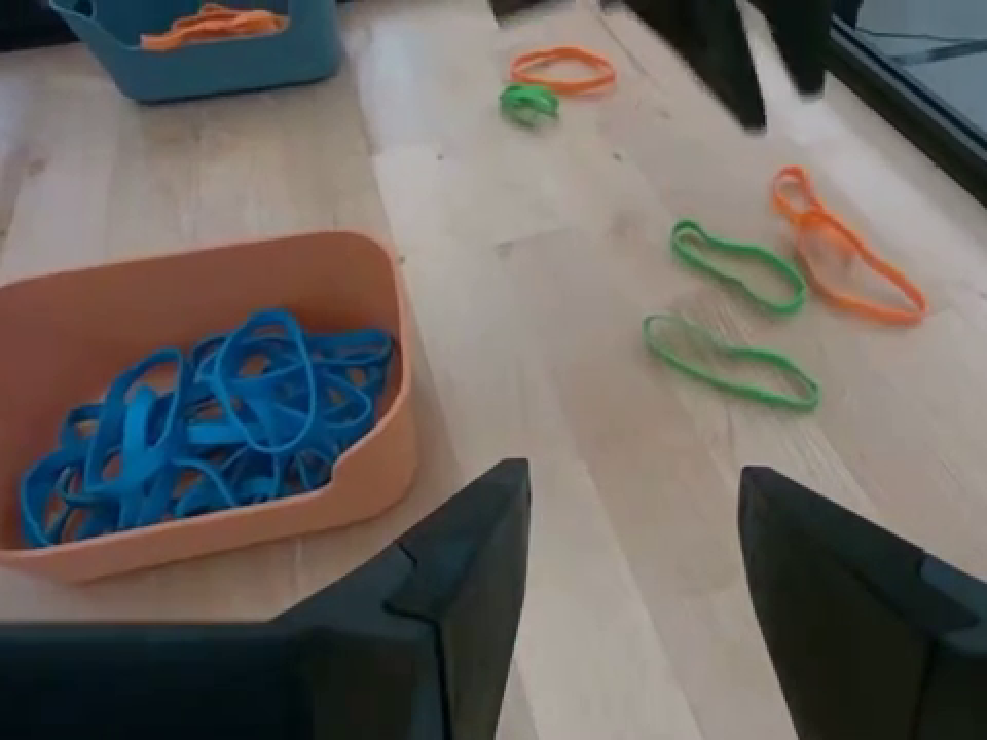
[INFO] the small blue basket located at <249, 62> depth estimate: 16.0 in.
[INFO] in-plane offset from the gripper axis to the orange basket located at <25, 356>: 8.4 in left; 0.9 in down.
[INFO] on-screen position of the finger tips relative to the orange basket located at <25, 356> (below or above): Below.
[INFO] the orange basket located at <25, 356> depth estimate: 9.6 in.
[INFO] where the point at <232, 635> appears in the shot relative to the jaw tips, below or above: Below.
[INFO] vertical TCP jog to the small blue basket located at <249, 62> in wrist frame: 3.6 in up.
